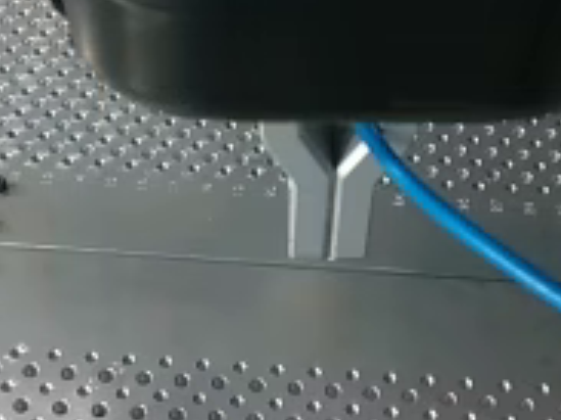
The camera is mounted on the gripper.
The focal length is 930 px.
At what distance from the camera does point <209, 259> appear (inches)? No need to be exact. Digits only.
21
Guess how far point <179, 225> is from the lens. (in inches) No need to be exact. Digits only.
22
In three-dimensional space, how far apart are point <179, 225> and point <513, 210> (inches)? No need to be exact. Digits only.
8
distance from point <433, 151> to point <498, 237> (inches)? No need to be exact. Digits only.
3
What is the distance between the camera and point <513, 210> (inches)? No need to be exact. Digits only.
23
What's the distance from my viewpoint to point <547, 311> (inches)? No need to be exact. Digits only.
21
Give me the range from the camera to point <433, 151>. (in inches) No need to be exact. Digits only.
24
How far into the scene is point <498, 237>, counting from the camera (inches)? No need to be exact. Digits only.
22
